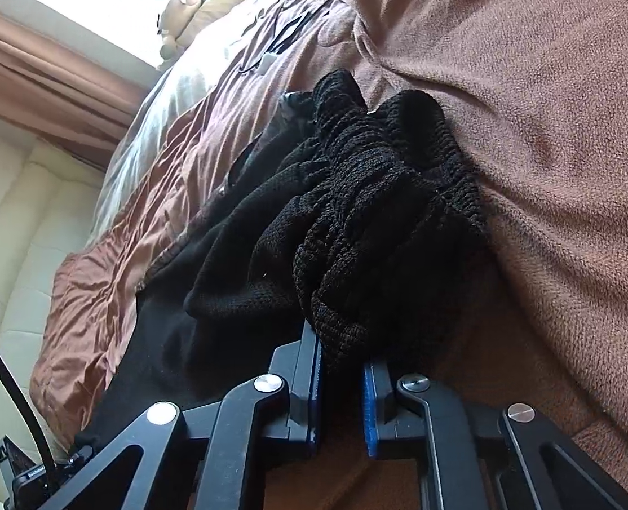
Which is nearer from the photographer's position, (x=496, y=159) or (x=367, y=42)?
(x=496, y=159)

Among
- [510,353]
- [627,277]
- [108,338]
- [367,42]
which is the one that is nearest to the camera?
[627,277]

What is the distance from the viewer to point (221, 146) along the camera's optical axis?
344 millimetres

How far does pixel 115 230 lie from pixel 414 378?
0.861m

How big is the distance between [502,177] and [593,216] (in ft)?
0.138

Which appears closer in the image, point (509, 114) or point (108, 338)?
point (509, 114)

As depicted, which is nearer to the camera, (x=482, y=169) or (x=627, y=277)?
(x=627, y=277)

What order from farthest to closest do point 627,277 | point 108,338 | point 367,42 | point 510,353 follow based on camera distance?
point 108,338
point 367,42
point 510,353
point 627,277

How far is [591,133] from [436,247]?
0.077m

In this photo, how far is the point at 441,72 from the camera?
16.3cm

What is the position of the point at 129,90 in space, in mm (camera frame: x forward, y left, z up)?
(1090, 701, 592)

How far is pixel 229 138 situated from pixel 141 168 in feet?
1.796

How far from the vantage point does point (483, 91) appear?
14.0cm

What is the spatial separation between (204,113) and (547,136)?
565mm

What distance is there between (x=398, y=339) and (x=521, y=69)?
134mm

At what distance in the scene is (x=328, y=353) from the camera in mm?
97

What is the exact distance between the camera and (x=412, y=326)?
0.337ft

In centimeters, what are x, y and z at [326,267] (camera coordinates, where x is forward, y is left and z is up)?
(10.4, -0.4, -0.4)

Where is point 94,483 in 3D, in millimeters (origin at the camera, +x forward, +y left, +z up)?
(49, 44, -46)

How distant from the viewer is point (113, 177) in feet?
3.191

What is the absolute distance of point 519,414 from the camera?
0.208ft

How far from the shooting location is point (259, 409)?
7.4cm

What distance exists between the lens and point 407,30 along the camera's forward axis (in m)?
0.201
